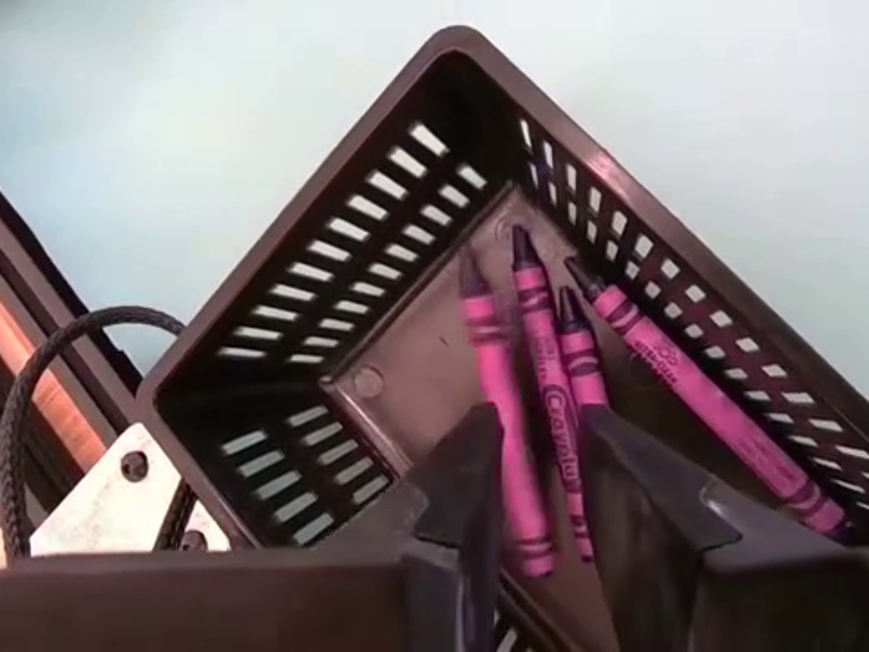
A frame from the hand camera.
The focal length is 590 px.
<question>how far is the black tray at pixel x=263, y=345 off the gripper centerline, left or right?</question>
<answer>61 mm to the left.</answer>
<question>how far do I still have to push forward to be even with the black tray at pixel x=263, y=345</question>
<answer>About 28 mm.</answer>
